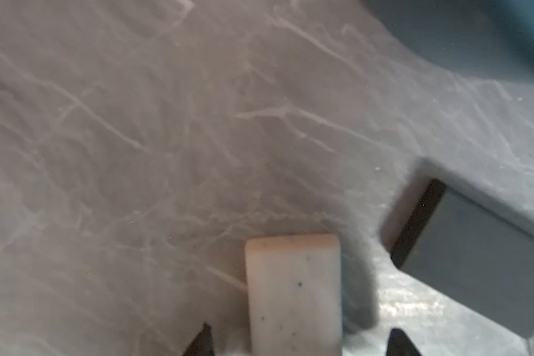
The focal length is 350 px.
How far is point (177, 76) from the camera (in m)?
0.089
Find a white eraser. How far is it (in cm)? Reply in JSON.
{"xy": [291, 264], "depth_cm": 8.9}
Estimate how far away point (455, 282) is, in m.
0.093
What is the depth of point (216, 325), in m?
0.101
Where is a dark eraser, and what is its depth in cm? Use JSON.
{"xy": [460, 249], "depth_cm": 9.1}
